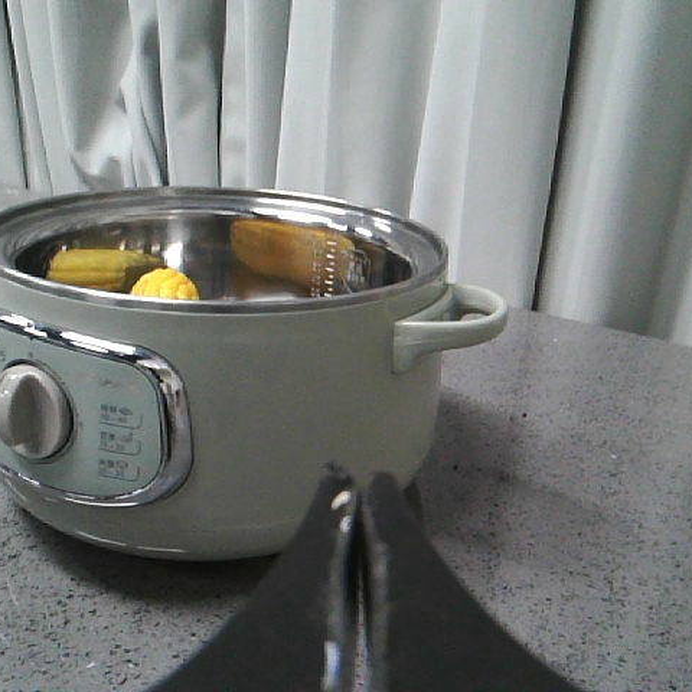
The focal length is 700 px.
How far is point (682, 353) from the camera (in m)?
0.626
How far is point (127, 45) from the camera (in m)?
0.927
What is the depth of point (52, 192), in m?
1.011
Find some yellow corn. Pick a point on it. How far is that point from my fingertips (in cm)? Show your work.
Where the fingertips would meet: pixel (361, 522), depth ≈ 11.7 cm
Yellow corn: pixel (166, 283), depth ≈ 40.9 cm
Forward = object depth - fingertip depth = 40.9 - 11.7 = 29.2 cm
Right of the fingertips ≈ -11.1 cm
Down from the fingertips ≈ -5.9 cm
Straight-line distance = sqrt(forward^2 + right^2 + down^2) = sqrt(29.2^2 + (-11.1)^2 + (-5.9)^2) = 31.8 cm
